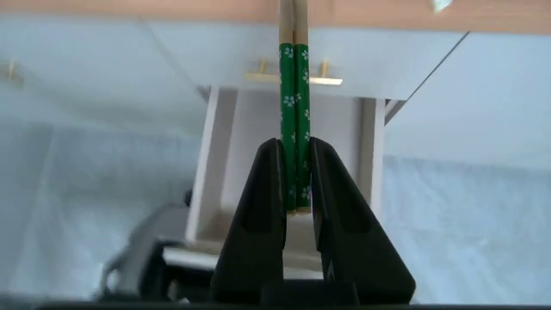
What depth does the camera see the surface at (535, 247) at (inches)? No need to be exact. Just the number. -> 33
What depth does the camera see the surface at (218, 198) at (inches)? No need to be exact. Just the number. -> 26
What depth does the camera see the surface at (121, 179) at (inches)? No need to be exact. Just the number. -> 43
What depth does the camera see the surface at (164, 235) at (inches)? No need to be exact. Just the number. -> 31
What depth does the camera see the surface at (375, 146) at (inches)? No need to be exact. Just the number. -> 21
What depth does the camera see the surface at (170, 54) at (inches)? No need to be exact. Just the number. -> 16
